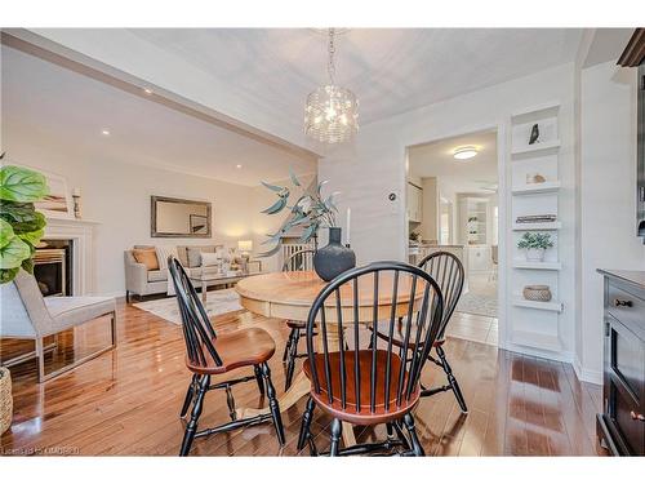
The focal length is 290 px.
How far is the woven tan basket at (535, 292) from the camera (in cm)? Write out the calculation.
Edges: (522, 293), (551, 293)
Actual size: about 24.5 cm
Size in pixels = 551 - 522 = 29 px
Depth = focal length * actual size / size in pixels = 290 * 24.5 / 29 = 245.0 cm
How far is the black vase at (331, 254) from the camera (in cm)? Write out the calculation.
Edges: (328, 227), (350, 269)
Actual size: about 25.6 cm
Size in pixels = sqrt((350 - 328)^2 + (269 - 227)^2) = 47 px
Depth = focal length * actual size / size in pixels = 290 * 25.6 / 47 = 158.0 cm
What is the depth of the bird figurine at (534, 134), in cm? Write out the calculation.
Edges: (537, 123), (532, 144)
Actual size: about 18.8 cm
Size in pixels = sqrt((537 - 532)^2 + (144 - 123)^2) = 22 px
Depth = focal length * actual size / size in pixels = 290 * 18.8 / 22 = 247.8 cm
